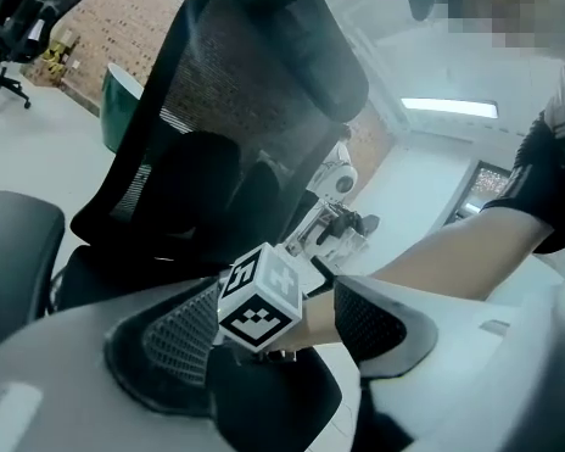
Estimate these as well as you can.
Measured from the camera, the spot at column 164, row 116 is 22.4 cm away.
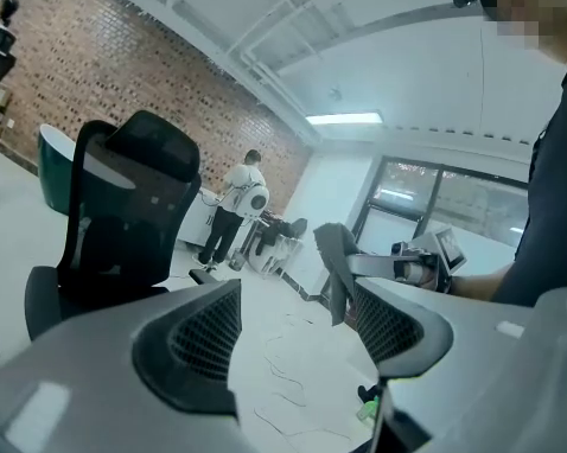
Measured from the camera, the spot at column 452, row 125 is 147.9 cm away.
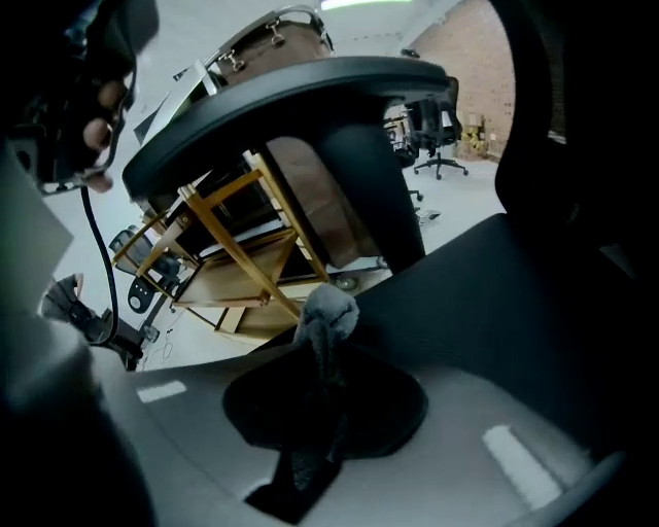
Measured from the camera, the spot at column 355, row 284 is 71.4 cm away.
